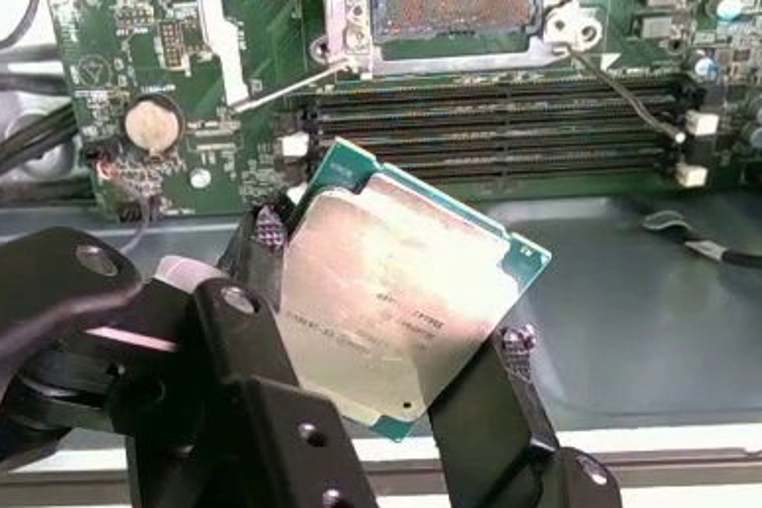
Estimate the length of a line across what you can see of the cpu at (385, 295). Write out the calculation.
True size ≈ 4.4 cm
Edge pixels: (288, 236), (476, 351)
Size in pixels = sqrt((476 - 288)^2 + (351 - 236)^2) = 220 px
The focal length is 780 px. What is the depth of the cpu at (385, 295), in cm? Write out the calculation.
Distance = focal length * true size / size in pixels = 780 * 4.4 / 220 = 15.6 cm
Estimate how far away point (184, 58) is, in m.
0.28
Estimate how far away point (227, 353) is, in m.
0.10
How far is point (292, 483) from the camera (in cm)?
8.0
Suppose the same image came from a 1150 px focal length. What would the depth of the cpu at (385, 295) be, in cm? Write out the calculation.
Distance = focal length * true size / size in pixels = 1150 * 4.4 / 220 = 23.0 cm
